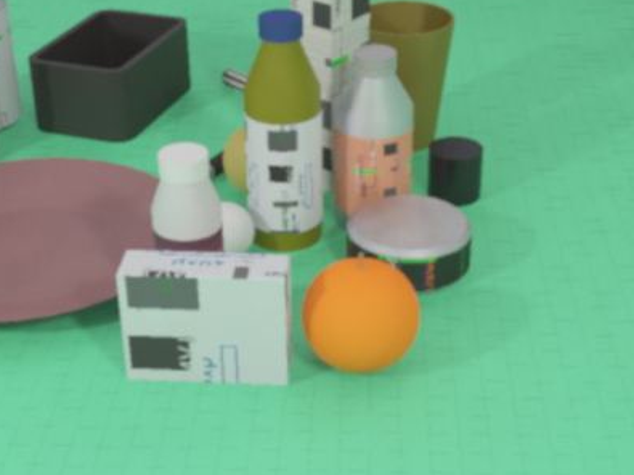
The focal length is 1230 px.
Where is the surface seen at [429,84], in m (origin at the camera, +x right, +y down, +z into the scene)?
(0.089, -0.121, 0.978)

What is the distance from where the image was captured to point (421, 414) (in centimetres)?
71.1

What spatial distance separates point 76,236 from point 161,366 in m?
0.188

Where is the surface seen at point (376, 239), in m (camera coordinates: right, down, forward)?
(0.039, 0.002, 0.816)

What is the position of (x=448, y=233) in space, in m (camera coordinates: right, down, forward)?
(0.088, -0.003, 0.822)

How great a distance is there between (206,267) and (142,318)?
0.049 metres

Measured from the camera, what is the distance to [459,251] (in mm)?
816

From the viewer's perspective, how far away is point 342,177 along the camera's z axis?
0.878 meters

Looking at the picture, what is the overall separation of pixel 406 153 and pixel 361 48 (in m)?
0.080

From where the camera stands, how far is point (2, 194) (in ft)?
3.055

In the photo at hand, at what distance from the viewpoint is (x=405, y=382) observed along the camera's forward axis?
2.420 feet

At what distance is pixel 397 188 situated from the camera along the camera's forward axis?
876mm

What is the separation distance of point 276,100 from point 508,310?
0.205m

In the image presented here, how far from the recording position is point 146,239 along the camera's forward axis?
868mm

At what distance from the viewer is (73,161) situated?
955 mm

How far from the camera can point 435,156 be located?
91.6 centimetres
